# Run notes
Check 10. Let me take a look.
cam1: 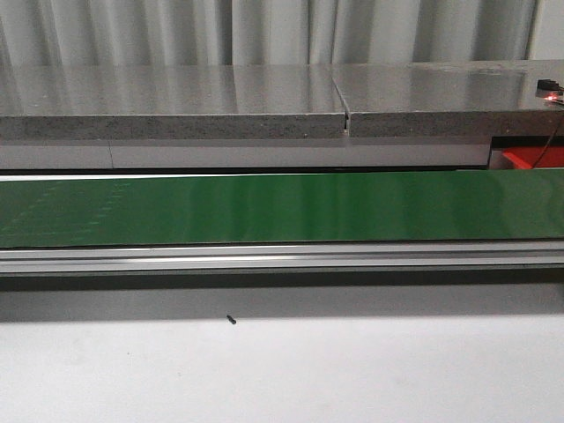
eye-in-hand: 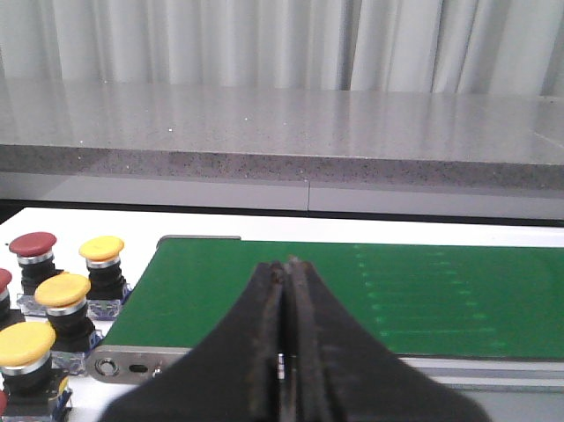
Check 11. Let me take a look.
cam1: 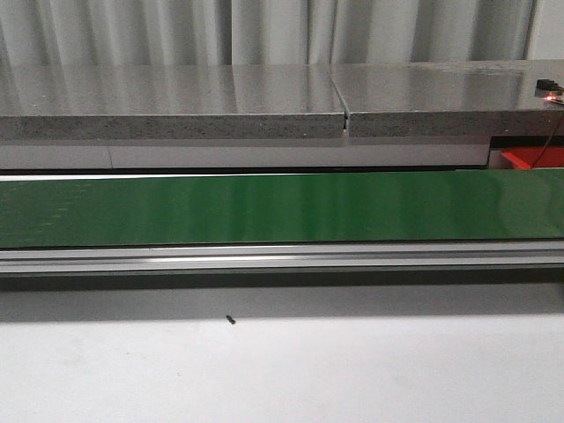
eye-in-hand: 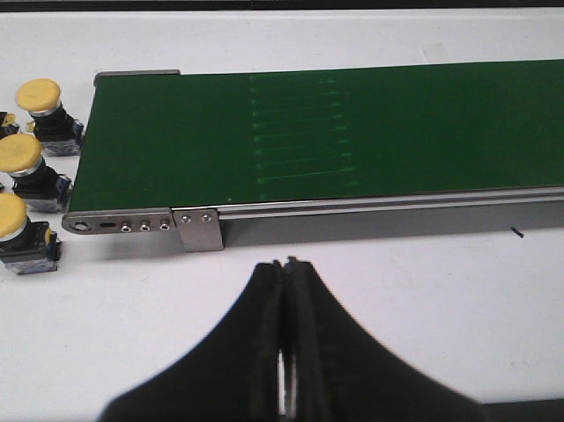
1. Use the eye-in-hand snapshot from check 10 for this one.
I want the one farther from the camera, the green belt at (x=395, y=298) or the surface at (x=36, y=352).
Looks like the green belt at (x=395, y=298).
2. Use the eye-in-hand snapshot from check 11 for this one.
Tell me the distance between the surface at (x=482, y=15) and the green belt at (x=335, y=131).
Somewhere around 14.5 inches.
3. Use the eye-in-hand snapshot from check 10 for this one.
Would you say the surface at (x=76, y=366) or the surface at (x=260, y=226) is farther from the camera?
The surface at (x=260, y=226) is further.
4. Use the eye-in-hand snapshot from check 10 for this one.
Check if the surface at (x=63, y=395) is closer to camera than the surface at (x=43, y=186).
Yes
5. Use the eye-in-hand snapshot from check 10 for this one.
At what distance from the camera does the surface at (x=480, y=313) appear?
Estimated at 12.6 inches.
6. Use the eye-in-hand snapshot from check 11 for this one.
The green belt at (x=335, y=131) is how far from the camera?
Its depth is about 14.8 inches.
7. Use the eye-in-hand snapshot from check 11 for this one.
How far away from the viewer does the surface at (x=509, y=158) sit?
About 14.3 inches from the camera.
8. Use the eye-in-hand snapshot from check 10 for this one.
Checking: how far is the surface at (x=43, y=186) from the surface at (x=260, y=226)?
It comes to 12.8 inches.
